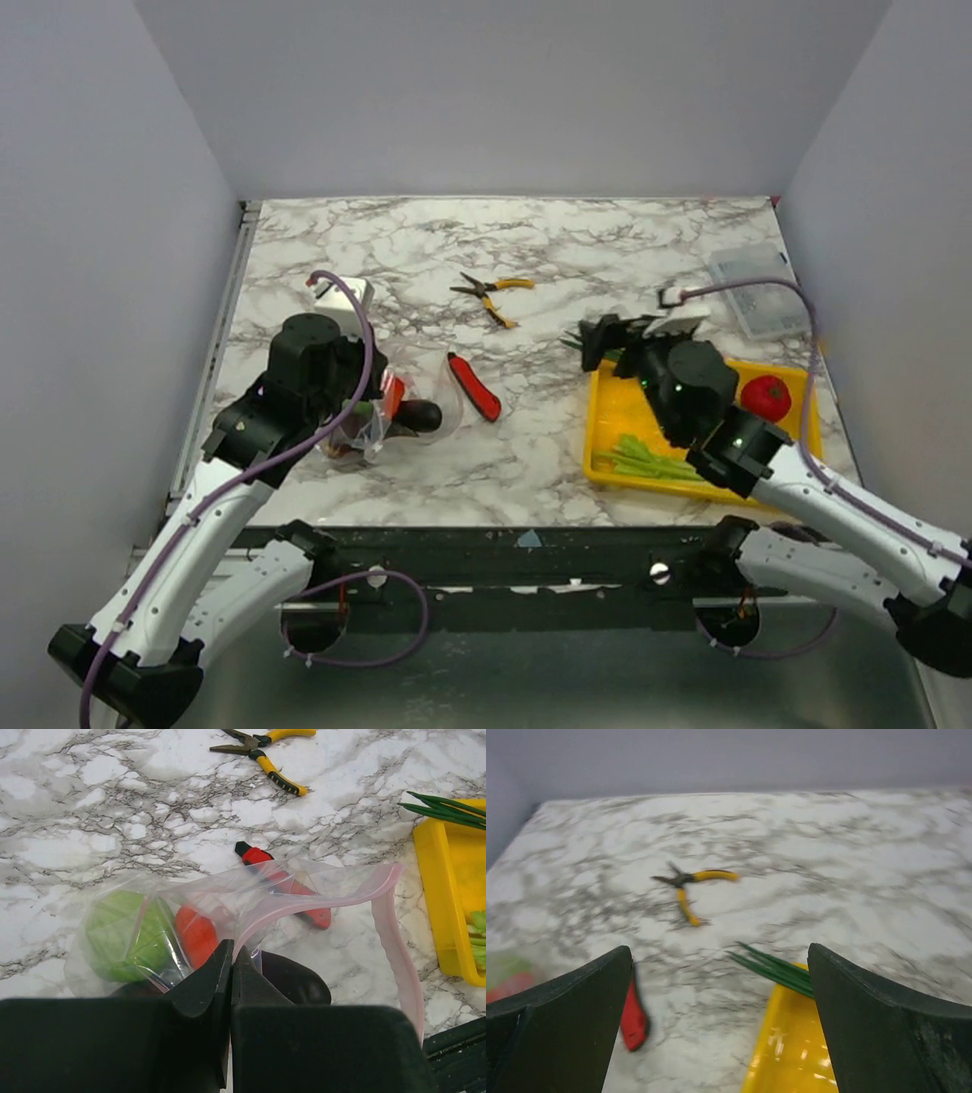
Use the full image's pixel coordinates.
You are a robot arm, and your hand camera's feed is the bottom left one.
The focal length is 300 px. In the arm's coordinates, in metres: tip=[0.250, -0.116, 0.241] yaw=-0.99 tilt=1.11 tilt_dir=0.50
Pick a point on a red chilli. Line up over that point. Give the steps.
Red chilli: pixel (197, 935)
Where the gripper would land: (210, 970)
Gap right in the picture ≈ -0.017 m
Gap up in the picture ≈ 0.028 m
Picture right, in the arm's axes = (cos(yaw), sin(yaw)) = (cos(-0.99), sin(-0.99)) = (0.549, -0.836)
Picture up, in the arm's axes = (-sin(yaw), cos(yaw)) = (0.836, 0.549)
Move = gap right · picture right + gap up · picture up = -0.017 · (0.549, -0.836) + 0.028 · (0.836, 0.549) = (0.014, 0.030) m
Goal = tip + move = (0.250, -0.116) + (0.014, 0.030) = (0.264, -0.086) m
Distance to move = √(0.014² + 0.030²) = 0.033 m
Lined up to begin with (within 0.02 m)? 0.033 ≥ 0.02, so no
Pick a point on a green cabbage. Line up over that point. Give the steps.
Green cabbage: pixel (125, 938)
Where the gripper would land: (210, 970)
Gap right in the picture ≈ -0.085 m
Gap up in the picture ≈ 0.026 m
Picture right, in the arm's axes = (cos(yaw), sin(yaw)) = (cos(-0.99), sin(-0.99)) = (0.549, -0.836)
Picture up, in the arm's axes = (-sin(yaw), cos(yaw)) = (0.836, 0.549)
Move = gap right · picture right + gap up · picture up = -0.085 · (0.549, -0.836) + 0.026 · (0.836, 0.549) = (-0.025, 0.085) m
Goal = tip + move = (0.250, -0.116) + (-0.025, 0.085) = (0.225, -0.031) m
Distance to move = √((-0.025)² + 0.085²) = 0.089 m
Lined up to begin with (within 0.02 m)? 0.089 ≥ 0.02, so no
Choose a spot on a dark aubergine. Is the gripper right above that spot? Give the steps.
Dark aubergine: pixel (296, 975)
Where the gripper would land: (210, 970)
Gap right in the picture ≈ 0.061 m
Gap up in the picture ≈ -0.010 m
Picture right, in the arm's axes = (cos(yaw), sin(yaw)) = (cos(-0.99), sin(-0.99)) = (0.549, -0.836)
Picture up, in the arm's axes = (-sin(yaw), cos(yaw)) = (0.836, 0.549)
Move = gap right · picture right + gap up · picture up = 0.061 · (0.549, -0.836) + (-0.010) · (0.836, 0.549) = (0.025, -0.056) m
Goal = tip + move = (0.250, -0.116) + (0.025, -0.056) = (0.275, -0.172) m
Distance to move = √(0.025² + (-0.056)²) = 0.061 m
Lined up (within 0.02 m)? 0.061 ≥ 0.02, so no
